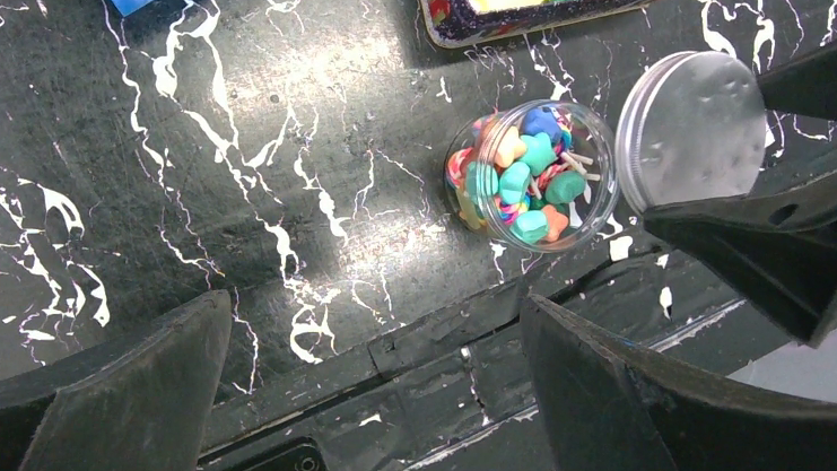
How big is the sideways gap from the hand to the jar, and which way (centimetres)?
Answer: right: 8.5
How big is the sideways gap from the hand to the round silver lid, and which way (centimetres)?
Answer: right: 14.6
If we only count the gripper's forward direction, how far is the jar from the fingertips (centimetres)?
Answer: 12.5
